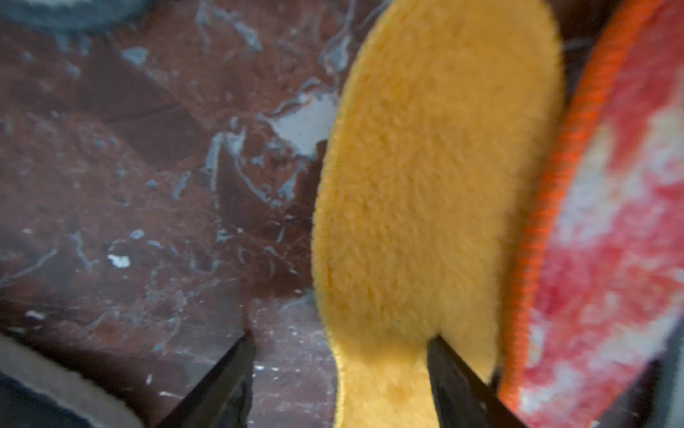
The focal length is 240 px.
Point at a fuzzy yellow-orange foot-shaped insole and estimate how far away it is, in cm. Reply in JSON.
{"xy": [404, 220], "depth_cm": 7.5}
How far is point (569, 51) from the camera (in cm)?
6.5
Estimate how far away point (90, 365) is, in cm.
9.6
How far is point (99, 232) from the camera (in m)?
0.077
